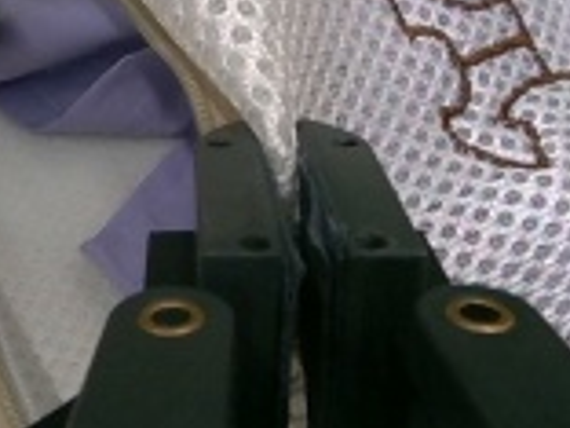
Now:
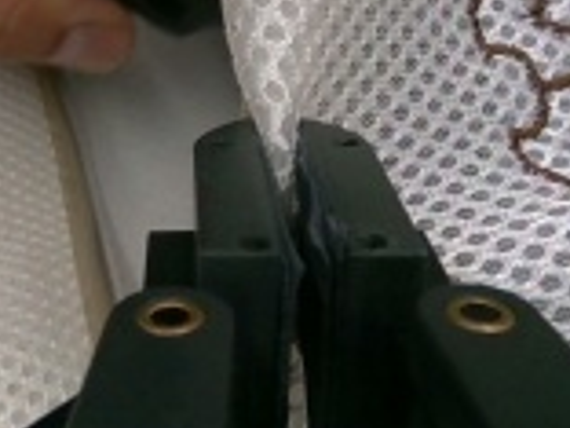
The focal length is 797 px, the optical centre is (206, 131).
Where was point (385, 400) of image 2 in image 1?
on the gripper
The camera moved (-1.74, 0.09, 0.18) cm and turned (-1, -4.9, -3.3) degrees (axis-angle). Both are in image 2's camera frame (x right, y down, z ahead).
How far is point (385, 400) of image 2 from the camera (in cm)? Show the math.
Match in image 1: it moves with the camera, so can't triangulate
Estimated depth: about 7.7 cm
